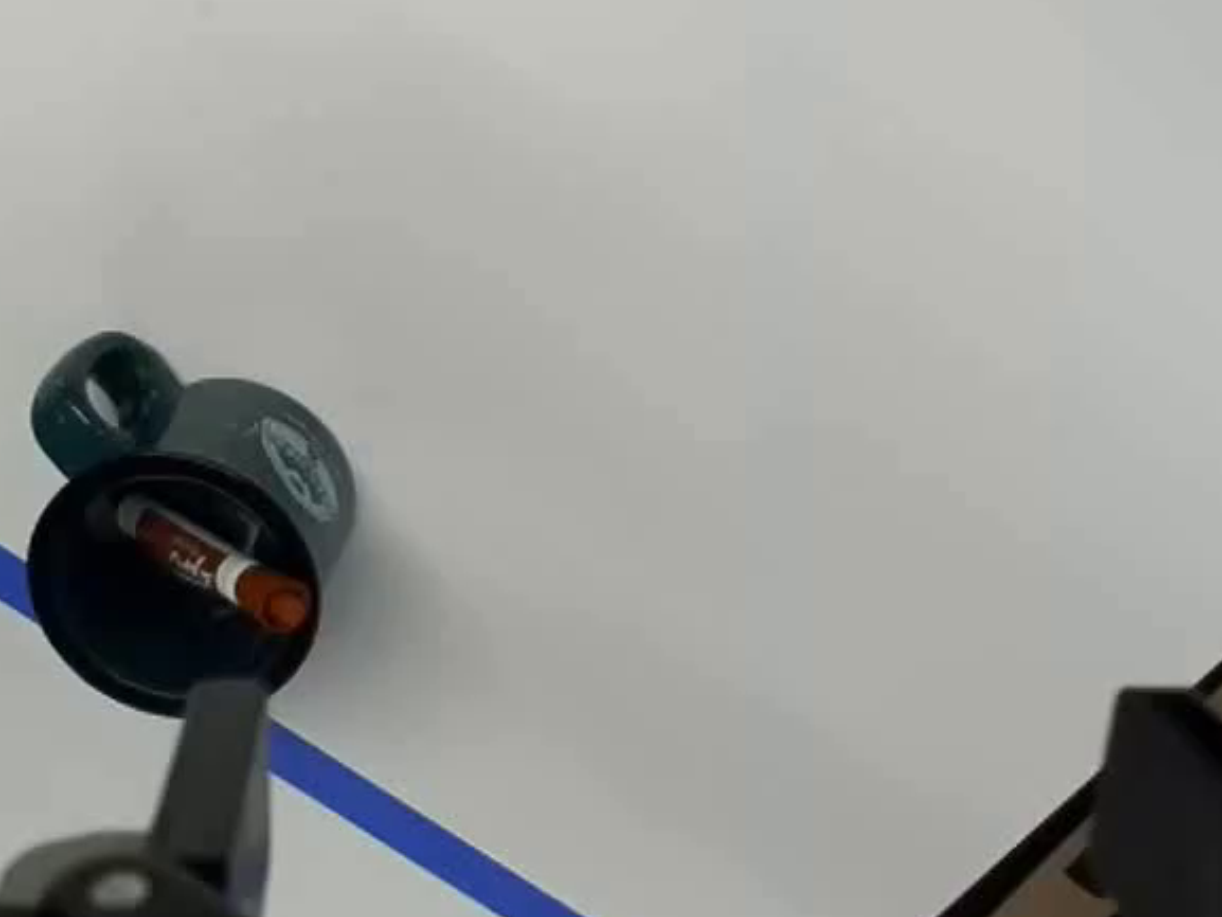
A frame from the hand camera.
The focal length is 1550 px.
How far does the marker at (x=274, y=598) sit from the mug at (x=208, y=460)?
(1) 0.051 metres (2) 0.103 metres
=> (1) 0.051 metres
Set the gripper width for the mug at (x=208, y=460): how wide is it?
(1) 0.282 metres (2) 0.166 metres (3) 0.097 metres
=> (3) 0.097 metres
